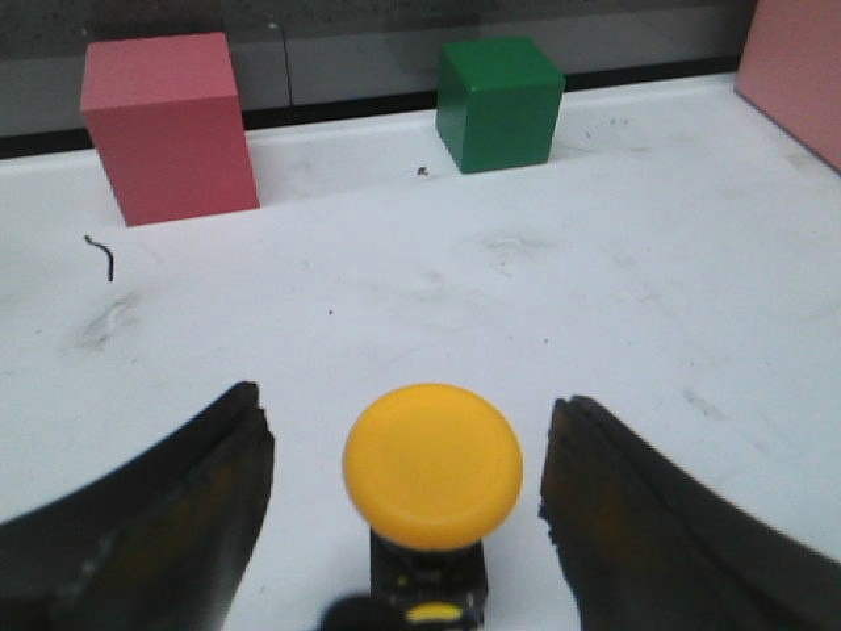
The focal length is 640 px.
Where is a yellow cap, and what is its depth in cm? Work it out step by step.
Location: (434, 456)
Endpoints: (344, 467), (522, 467)
Apparent size = 522 − 344 = 178 px
Physical size ≈ 3.5 cm
Depth = focal length × physical size / apparent size = 640 × 3.5 / 178 = 12.6 cm
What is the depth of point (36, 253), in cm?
27.6
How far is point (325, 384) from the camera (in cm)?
23.3
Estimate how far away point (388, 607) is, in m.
0.124
